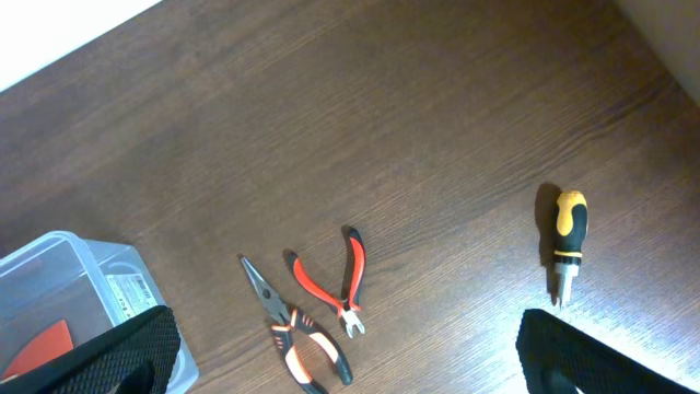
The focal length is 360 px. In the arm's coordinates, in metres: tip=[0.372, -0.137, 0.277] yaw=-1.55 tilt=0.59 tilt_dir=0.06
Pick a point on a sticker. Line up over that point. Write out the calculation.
Sticker: pixel (129, 288)
Spot straight below the gripper: (354, 273)
Error right in the image ≈ -0.205 m
Error up in the image ≈ -0.013 m
Image right, in the arm's axes = (cos(yaw), sin(yaw)) = (cos(-1.55), sin(-1.55)) = (0.021, -1.000)
Image up, in the arm's axes = (-sin(yaw), cos(yaw)) = (1.000, 0.021)
Move = error right · image right + error up · image up = -0.205 · (0.021, -1.000) + (-0.013) · (1.000, 0.021) = (-0.017, 0.205) m
New position = tip + move = (0.372, -0.137) + (-0.017, 0.205) = (0.355, 0.068) m
Length of the move = √((-0.017)² + 0.205²) = 0.206 m
Lined up to begin with (within 0.02 m)? 0.206 ≥ 0.02, so no
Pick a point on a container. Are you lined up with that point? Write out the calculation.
Container: pixel (77, 280)
Spot straight below the gripper: (354, 273)
Error right in the image ≈ -0.302 m
Error up in the image ≈ -0.011 m
Image right, in the arm's axes = (cos(yaw), sin(yaw)) = (cos(-1.55), sin(-1.55)) = (0.021, -1.000)
Image up, in the arm's axes = (-sin(yaw), cos(yaw)) = (1.000, 0.021)
Move = error right · image right + error up · image up = -0.302 · (0.021, -1.000) + (-0.011) · (1.000, 0.021) = (-0.017, 0.302) m
New position = tip + move = (0.372, -0.137) + (-0.017, 0.302) = (0.355, 0.165) m
Length of the move = √((-0.017)² + 0.302²) = 0.302 m
Lined up (within 0.02 m)? 0.302 ≥ 0.02, so no
